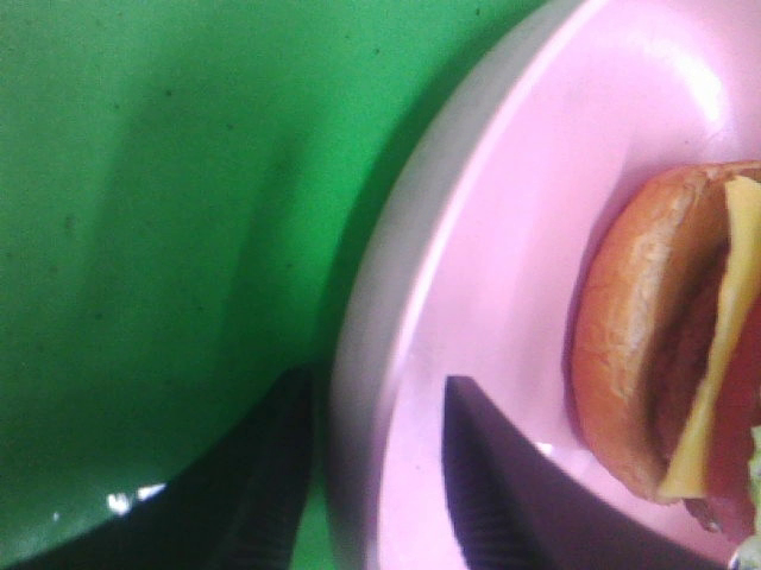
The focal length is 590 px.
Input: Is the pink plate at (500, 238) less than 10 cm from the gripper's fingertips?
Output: yes
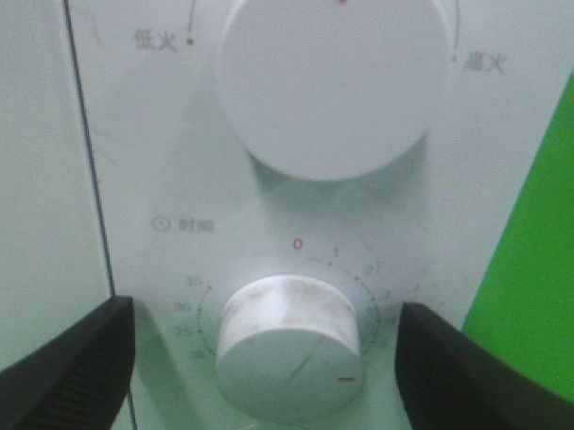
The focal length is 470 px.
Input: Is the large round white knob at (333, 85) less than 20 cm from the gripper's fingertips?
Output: yes
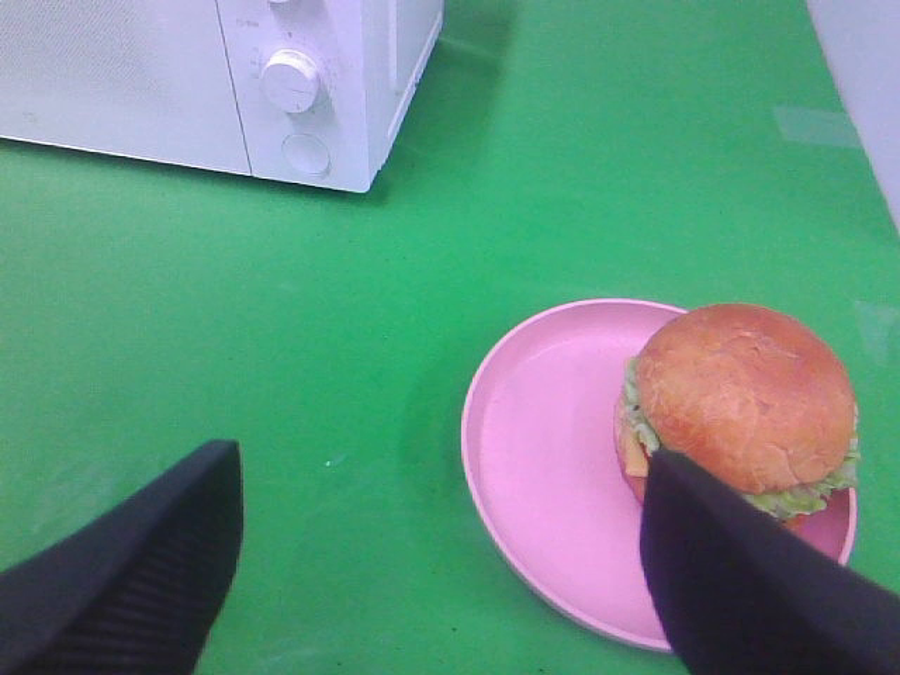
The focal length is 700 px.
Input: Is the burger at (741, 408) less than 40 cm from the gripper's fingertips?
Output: yes
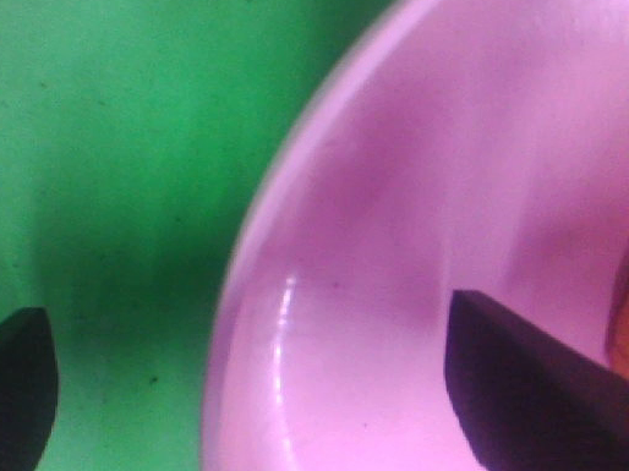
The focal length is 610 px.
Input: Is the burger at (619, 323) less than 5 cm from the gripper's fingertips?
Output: no
